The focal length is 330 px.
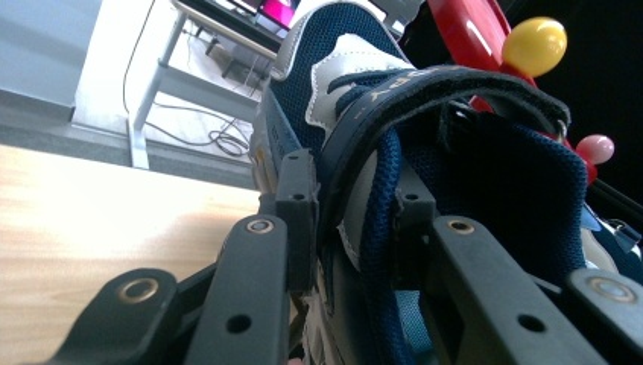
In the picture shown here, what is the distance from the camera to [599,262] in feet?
1.255

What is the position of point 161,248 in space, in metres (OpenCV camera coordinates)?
(-0.180, 0.075, 0.369)

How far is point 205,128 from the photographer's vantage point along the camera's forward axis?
2152mm

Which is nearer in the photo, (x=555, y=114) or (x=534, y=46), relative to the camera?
(x=555, y=114)

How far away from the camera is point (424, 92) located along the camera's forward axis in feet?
0.303

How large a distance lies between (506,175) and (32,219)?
1.293 ft

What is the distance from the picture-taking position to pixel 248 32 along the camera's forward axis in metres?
1.020

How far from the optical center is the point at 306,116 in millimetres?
155

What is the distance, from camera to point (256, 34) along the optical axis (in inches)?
40.70

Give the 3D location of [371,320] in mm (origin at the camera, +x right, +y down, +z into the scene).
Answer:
(13, 35, 84)

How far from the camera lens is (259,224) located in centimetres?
7.7

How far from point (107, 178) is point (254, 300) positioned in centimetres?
43.6

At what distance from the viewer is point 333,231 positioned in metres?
0.095

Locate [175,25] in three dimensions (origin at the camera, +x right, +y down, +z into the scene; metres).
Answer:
(-0.649, -0.700, 1.456)

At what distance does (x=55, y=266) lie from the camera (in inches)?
11.33

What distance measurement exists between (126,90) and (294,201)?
78.46 inches

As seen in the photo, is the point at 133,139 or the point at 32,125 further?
the point at 133,139

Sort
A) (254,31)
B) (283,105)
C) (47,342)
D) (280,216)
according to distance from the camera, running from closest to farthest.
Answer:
(280,216), (283,105), (47,342), (254,31)

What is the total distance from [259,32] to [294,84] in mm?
977

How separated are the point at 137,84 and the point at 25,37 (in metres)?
0.520

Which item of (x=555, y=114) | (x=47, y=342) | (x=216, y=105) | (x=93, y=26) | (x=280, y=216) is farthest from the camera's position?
(x=216, y=105)

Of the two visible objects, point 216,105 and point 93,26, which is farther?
point 216,105

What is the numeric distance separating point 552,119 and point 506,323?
0.082 m
